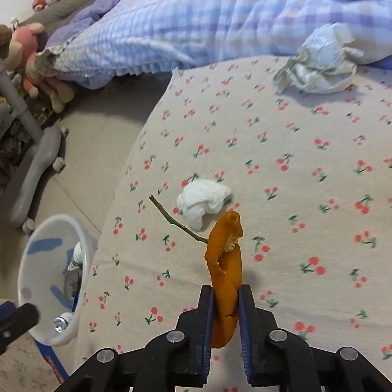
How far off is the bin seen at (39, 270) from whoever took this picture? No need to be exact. Around 315mm.
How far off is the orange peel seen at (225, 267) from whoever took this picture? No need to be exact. Around 113mm.
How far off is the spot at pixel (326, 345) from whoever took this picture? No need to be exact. Around 107mm.
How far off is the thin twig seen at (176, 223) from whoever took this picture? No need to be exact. Around 195mm.
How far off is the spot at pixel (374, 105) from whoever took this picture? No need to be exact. Around 180mm.
